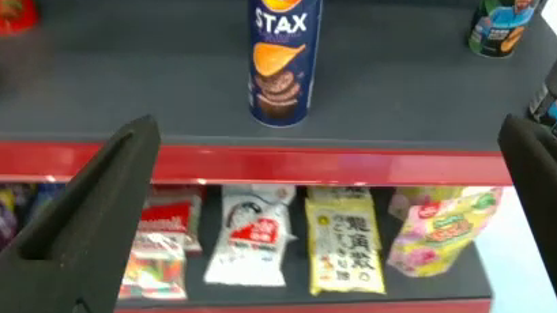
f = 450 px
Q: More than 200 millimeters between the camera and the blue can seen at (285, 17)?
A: yes
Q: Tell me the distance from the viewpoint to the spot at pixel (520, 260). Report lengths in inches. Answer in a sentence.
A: From where the picture was taken, the spot at pixel (520, 260) is about 59.5 inches away.
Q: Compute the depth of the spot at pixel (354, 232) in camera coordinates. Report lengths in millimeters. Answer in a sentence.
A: The distance between the lens and the spot at pixel (354, 232) is 871 millimeters.
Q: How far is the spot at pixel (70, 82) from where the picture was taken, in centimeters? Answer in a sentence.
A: The spot at pixel (70, 82) is at a depth of 51.0 centimeters.
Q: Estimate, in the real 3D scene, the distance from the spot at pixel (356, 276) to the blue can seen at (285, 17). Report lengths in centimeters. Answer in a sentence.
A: The actual distance between the spot at pixel (356, 276) and the blue can seen at (285, 17) is close to 57.8 centimeters.
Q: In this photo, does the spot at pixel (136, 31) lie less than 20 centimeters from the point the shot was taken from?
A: no
